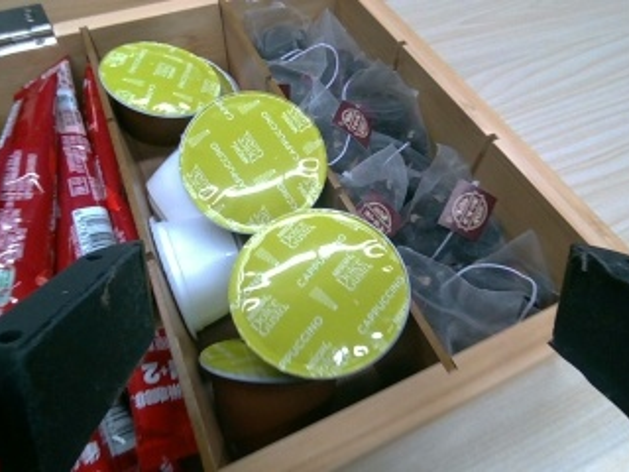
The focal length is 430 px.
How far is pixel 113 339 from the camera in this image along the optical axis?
0.249ft

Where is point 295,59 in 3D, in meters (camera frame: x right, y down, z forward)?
(-0.010, -0.090, 0.219)

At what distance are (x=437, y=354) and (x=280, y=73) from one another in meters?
0.152

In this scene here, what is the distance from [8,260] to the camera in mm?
132

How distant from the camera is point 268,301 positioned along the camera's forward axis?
12.3 centimetres

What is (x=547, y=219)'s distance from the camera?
0.157 meters

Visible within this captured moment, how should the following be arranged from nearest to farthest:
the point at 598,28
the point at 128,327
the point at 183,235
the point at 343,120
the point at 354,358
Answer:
the point at 128,327, the point at 354,358, the point at 183,235, the point at 343,120, the point at 598,28

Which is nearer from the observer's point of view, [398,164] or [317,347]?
[317,347]

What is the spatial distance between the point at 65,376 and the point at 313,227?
0.268ft

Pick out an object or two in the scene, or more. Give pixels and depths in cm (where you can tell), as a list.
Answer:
- mesh tea bags (409, 185)
- table (586, 89): 31.0 cm
- red sachets (16, 215): 14.2 cm

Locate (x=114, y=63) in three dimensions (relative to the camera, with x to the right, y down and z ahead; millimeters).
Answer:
(-92, -79, 195)

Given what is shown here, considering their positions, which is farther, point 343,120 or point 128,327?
point 343,120

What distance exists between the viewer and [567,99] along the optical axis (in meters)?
0.303

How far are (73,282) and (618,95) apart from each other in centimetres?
36.8

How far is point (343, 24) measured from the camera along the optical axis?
246mm

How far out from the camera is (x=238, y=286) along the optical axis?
0.411 ft

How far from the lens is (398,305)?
122 millimetres

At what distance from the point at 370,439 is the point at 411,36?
7.30 inches
